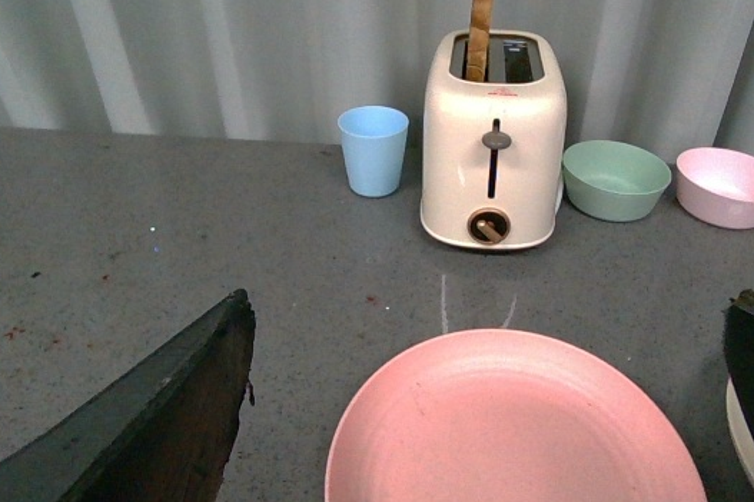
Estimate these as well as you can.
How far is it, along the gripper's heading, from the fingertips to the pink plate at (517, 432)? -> 0.182 m
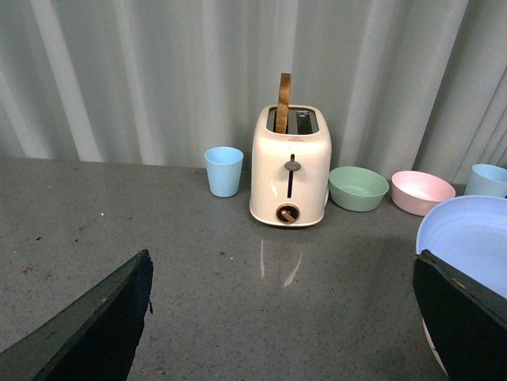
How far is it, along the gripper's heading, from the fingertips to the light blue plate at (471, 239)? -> 0.225 m
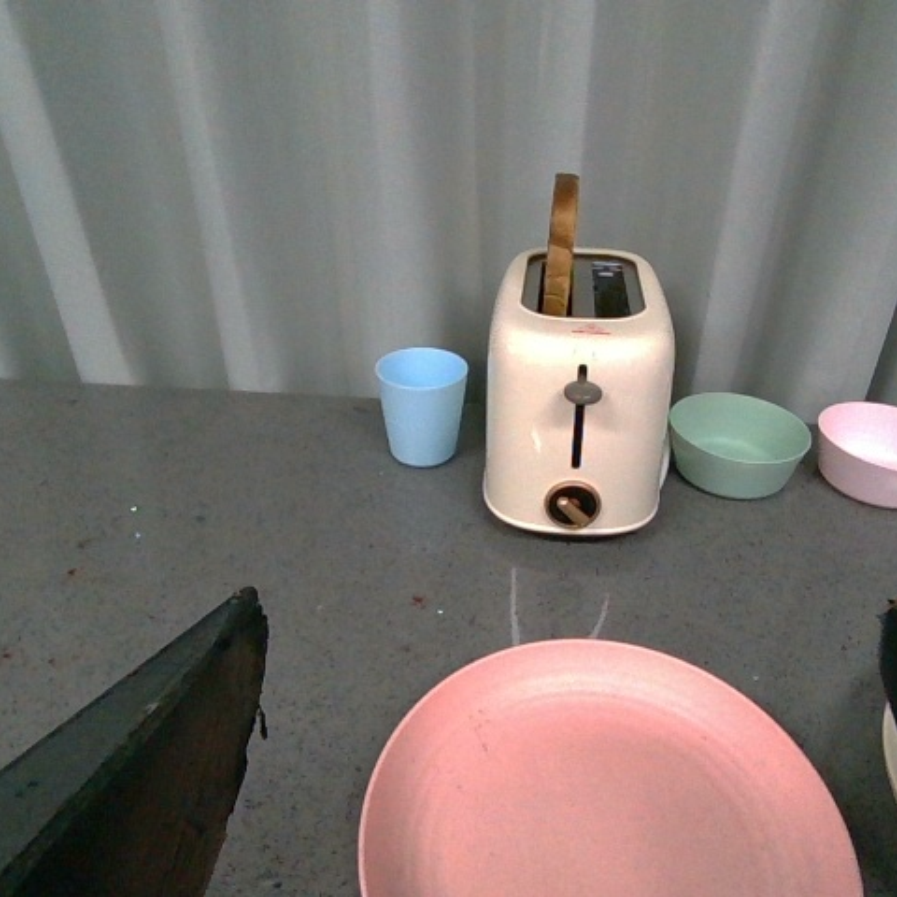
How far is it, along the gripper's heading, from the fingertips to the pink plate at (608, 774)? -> 0.182 m
